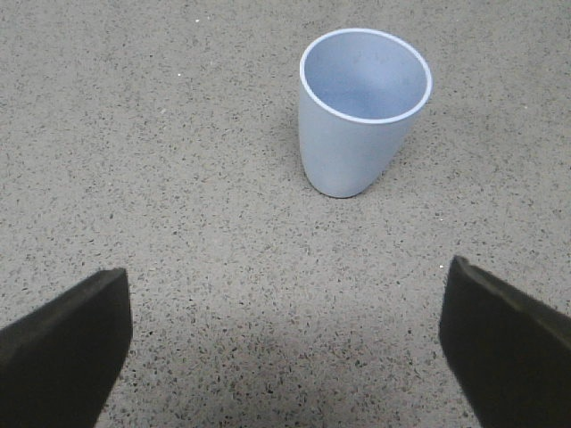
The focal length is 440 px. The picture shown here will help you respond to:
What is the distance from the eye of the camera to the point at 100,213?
31.9 cm

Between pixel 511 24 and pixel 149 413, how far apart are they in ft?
1.572

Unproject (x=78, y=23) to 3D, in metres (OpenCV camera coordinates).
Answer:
(-0.200, -0.164, 0.424)

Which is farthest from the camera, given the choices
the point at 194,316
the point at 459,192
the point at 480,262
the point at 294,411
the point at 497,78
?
the point at 497,78

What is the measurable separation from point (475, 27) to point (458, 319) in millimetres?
437

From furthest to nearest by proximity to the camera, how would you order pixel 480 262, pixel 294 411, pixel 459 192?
pixel 459 192 → pixel 480 262 → pixel 294 411

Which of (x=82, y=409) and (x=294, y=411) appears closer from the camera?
(x=82, y=409)

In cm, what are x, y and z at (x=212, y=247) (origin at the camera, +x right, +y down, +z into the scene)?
(-5.2, 3.8, 31.1)

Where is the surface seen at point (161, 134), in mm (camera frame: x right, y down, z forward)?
(-103, -49, 360)

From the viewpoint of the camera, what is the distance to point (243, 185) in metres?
0.339

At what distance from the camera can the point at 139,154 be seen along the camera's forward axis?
0.348 m

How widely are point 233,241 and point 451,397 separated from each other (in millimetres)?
171

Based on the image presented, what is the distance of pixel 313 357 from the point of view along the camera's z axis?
0.276 metres

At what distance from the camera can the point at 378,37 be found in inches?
10.97

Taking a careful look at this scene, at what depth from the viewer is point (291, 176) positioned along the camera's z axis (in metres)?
0.345

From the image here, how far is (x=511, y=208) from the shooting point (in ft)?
1.116

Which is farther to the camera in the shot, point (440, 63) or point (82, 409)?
point (440, 63)

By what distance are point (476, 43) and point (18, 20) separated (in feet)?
1.465

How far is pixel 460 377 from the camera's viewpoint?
0.093m

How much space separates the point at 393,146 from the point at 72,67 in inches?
11.66

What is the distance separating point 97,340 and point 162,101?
32.1cm

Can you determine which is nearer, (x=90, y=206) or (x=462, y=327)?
(x=462, y=327)

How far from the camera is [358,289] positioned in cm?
30.0
